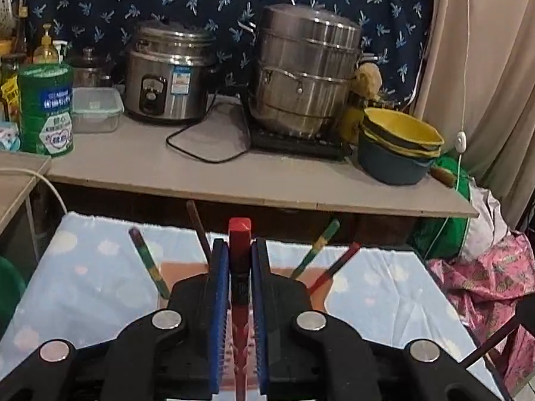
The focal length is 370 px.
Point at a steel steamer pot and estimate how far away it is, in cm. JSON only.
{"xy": [310, 71], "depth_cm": 85.6}
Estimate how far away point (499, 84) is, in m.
1.108
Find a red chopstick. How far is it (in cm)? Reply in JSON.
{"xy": [240, 243], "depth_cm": 10.9}
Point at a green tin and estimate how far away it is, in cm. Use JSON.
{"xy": [46, 109], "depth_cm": 66.6}
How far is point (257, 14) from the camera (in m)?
1.132
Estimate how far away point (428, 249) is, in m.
0.999
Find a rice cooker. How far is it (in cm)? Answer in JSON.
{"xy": [167, 77], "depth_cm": 91.1}
